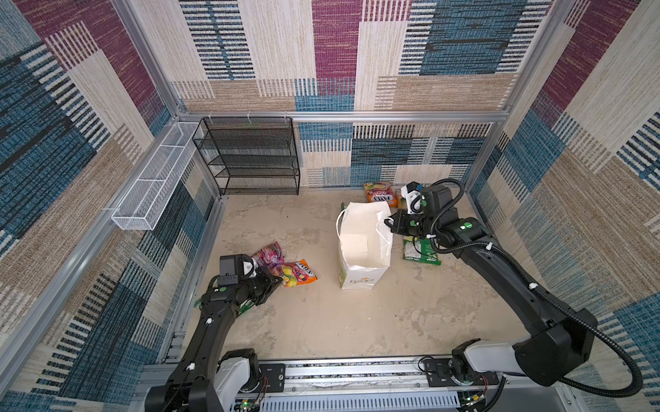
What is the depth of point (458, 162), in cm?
119.4
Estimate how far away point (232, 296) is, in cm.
57.6
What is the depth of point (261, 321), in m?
0.851
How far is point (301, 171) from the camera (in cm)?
119.0
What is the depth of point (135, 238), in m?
0.750
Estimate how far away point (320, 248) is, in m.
1.034
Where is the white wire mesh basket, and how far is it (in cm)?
(134, 211), 70.2 cm
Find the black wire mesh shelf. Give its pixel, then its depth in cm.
(247, 157), 113.5 cm
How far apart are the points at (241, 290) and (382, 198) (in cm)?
75.5
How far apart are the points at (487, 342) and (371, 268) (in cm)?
31.4
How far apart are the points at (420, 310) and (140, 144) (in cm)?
102.4
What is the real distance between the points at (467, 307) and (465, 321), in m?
0.054
